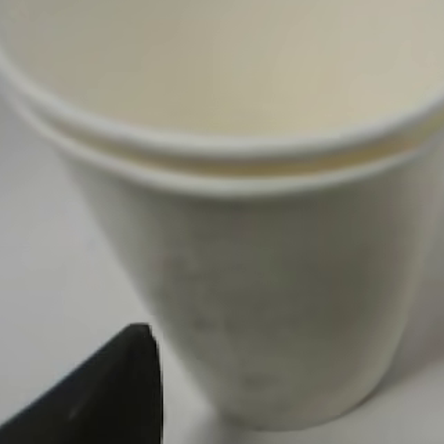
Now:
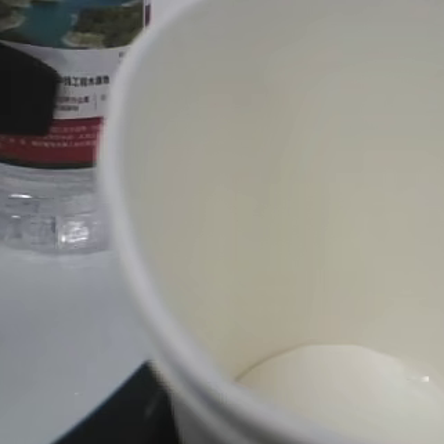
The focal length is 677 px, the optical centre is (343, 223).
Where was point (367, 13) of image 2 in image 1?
out of view
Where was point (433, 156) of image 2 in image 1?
out of view
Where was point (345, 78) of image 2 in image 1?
out of view
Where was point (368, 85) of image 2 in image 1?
out of view
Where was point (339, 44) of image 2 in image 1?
out of view
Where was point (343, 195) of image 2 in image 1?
out of view
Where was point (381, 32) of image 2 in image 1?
out of view
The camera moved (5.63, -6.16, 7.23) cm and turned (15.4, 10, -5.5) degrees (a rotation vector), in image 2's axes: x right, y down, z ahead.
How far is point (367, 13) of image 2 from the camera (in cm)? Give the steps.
Same point in image 1: out of view, so can't triangulate
Depth by eye: about 9.5 cm
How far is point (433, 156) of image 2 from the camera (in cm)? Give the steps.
Same point in image 1: out of view, so can't triangulate
Depth by eye: about 10.9 cm
